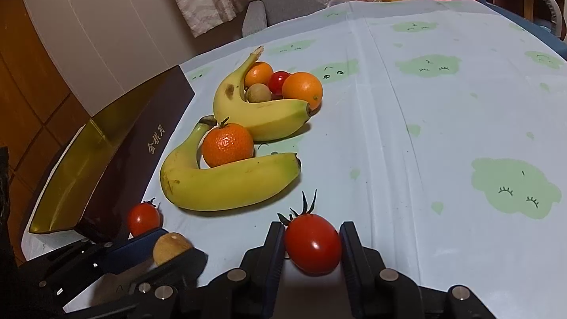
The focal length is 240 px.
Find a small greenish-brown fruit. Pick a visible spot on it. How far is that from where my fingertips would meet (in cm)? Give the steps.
Where the fingertips would meet: pixel (313, 231), depth ≈ 12.9 cm
Small greenish-brown fruit: pixel (258, 93), depth ≈ 22.3 cm
Ahead = object depth - fingertip depth = 22.3 - 12.9 = 9.4 cm
Right of the fingertips ≈ -5.2 cm
Down from the fingertips ≈ -10.4 cm
Total distance = sqrt(ahead^2 + right^2 + down^2) = sqrt(9.4^2 + (-5.2)^2 + (-10.4)^2) = 15.0 cm
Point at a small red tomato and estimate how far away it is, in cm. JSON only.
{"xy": [143, 216], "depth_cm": 15.3}
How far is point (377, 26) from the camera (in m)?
0.31
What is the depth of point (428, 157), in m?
0.15
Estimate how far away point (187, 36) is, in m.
1.08
